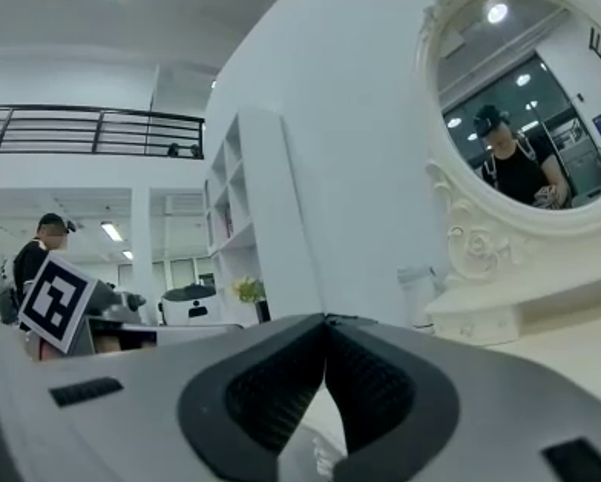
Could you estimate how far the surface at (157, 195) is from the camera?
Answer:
2.95 meters.
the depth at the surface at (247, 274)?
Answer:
1.60 meters.
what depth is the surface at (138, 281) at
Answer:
2.41 meters.
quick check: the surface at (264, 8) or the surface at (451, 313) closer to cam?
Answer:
The surface at (451, 313).
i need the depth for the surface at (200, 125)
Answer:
3.35 meters.
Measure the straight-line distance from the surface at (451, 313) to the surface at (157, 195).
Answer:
3.51 meters.
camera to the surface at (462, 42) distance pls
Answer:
0.39 meters.
